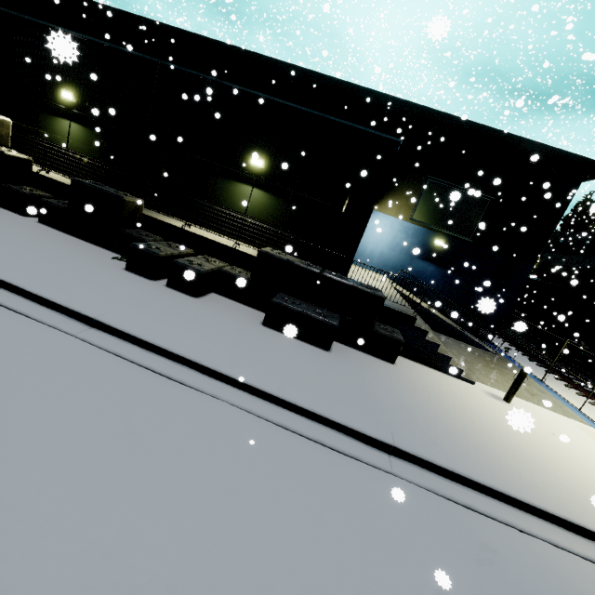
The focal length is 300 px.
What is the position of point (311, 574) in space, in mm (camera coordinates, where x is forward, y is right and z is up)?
(3104, 150, -2885)

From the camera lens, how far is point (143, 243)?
884 centimetres

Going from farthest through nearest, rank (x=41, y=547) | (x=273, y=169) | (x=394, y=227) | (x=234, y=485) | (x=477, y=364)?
(x=394, y=227) > (x=477, y=364) > (x=273, y=169) > (x=234, y=485) > (x=41, y=547)

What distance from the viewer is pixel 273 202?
36.9ft

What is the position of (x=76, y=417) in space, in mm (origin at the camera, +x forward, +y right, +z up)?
(3879, -2879, -1570)

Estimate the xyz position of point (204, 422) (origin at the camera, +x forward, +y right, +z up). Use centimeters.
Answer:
(454, -143, -191)

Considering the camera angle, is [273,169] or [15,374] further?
[273,169]

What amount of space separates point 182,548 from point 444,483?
165 inches

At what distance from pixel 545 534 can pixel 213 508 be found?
5204 millimetres

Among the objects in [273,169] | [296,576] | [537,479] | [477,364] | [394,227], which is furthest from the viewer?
[394,227]

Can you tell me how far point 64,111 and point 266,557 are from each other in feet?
53.2

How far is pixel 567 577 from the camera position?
4160mm

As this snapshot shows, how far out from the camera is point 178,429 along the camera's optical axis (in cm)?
427

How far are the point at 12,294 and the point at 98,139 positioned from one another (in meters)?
9.03

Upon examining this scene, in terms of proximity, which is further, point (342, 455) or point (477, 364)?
point (477, 364)

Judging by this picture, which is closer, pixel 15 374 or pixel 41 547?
pixel 41 547

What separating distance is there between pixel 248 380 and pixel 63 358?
118 inches

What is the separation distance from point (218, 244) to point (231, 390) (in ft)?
19.8

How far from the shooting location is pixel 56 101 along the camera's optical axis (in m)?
11.8

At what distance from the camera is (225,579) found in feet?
9.20

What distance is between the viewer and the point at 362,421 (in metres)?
5.45

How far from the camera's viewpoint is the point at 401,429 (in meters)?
5.73

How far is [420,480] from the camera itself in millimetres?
4871
